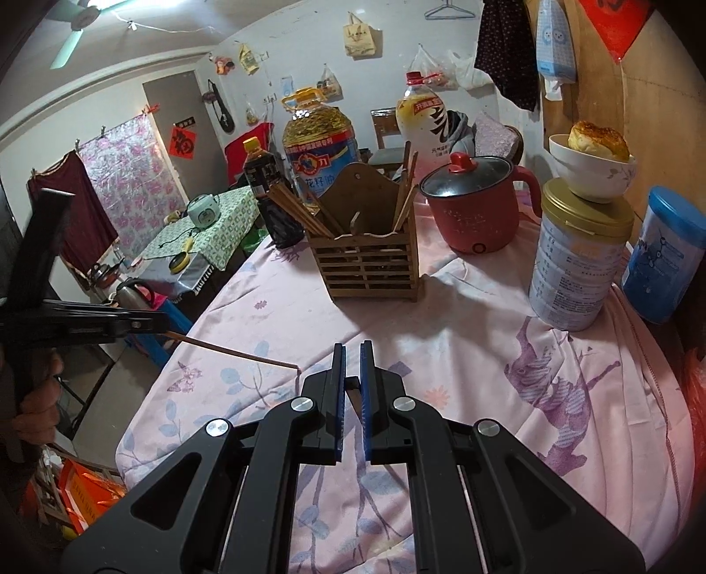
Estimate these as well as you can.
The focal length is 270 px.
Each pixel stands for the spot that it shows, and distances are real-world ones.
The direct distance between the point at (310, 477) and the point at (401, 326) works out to 0.231 metres.
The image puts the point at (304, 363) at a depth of 0.364 metres.
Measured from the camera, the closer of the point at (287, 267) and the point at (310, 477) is the point at (310, 477).
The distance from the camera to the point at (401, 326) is 0.372 metres.
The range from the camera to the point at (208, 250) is 1.517 metres.
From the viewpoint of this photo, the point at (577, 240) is 0.215 metres away.
